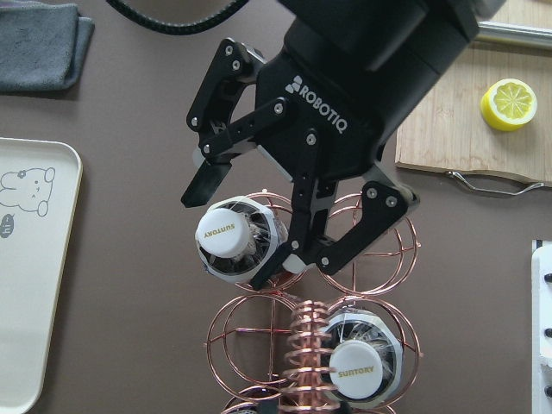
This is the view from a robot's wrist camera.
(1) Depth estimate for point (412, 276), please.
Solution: 18.2 in
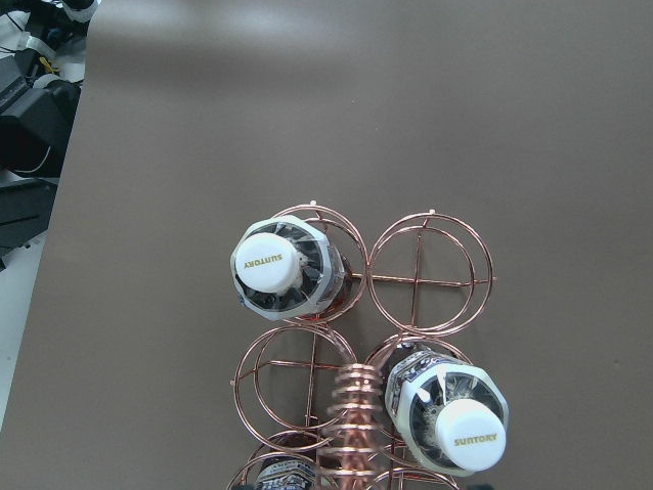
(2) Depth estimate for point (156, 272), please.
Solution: 18.6 in
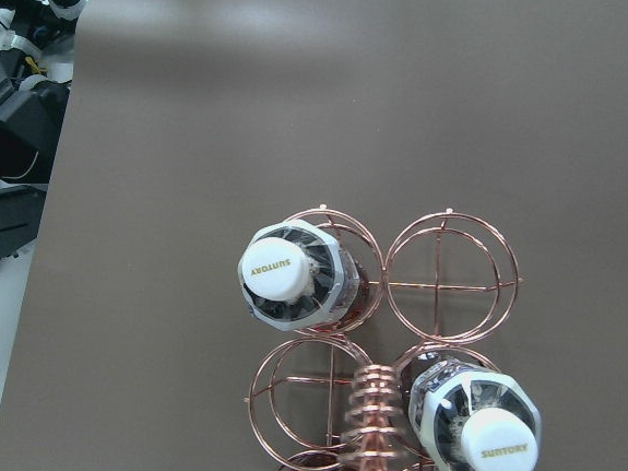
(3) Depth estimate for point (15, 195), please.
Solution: 19.6 in
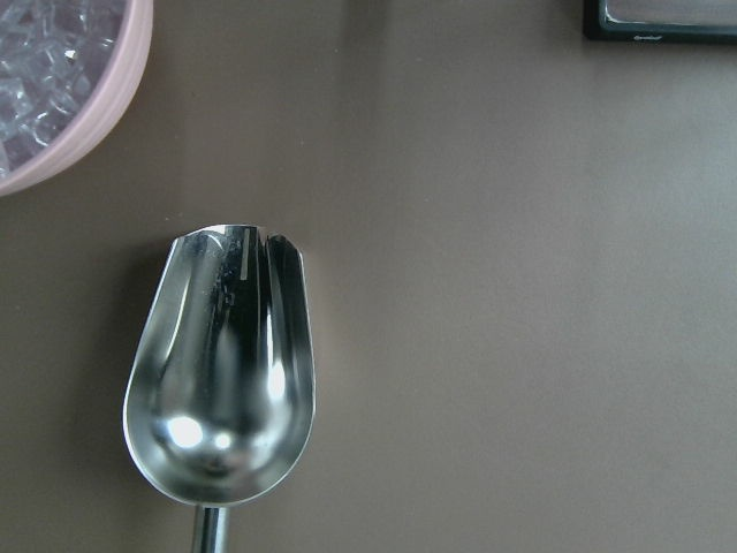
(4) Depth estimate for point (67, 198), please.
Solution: 12.0 in
